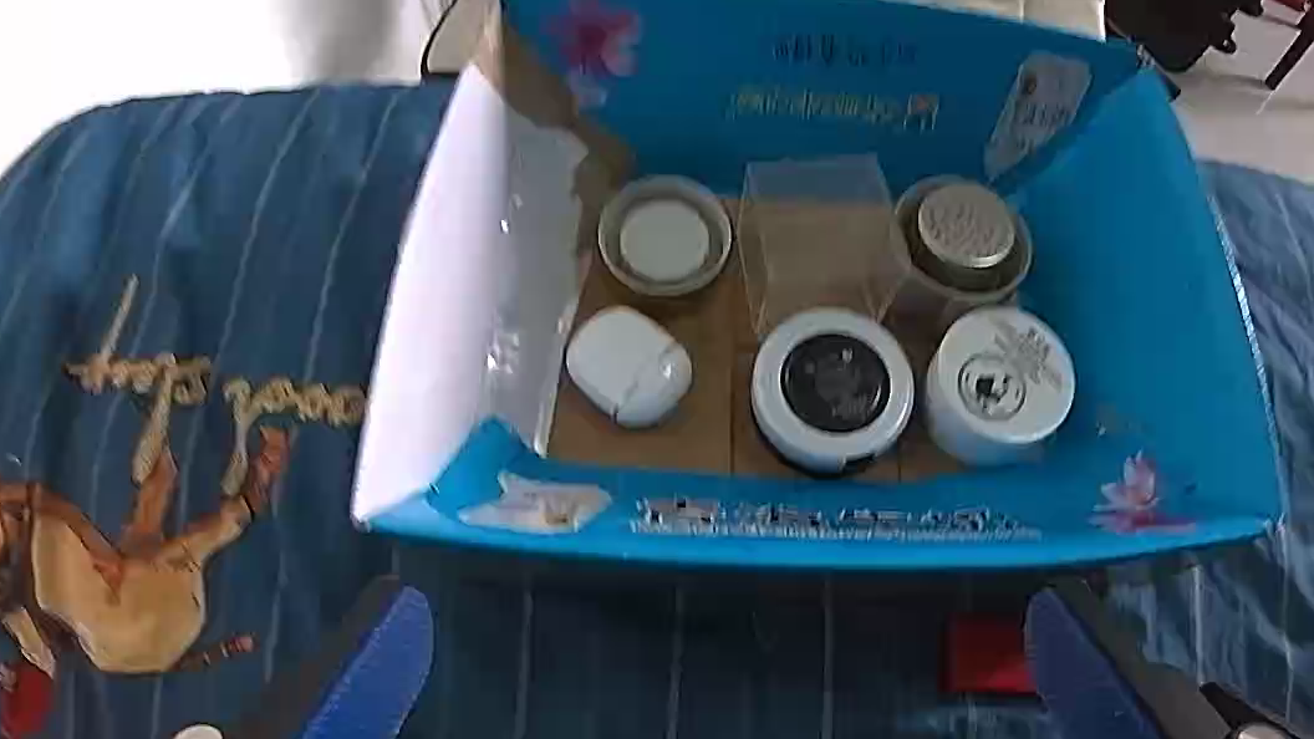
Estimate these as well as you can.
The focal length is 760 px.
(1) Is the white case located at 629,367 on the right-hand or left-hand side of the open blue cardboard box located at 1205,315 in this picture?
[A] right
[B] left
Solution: [B] left
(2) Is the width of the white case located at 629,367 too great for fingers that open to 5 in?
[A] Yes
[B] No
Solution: [B] No
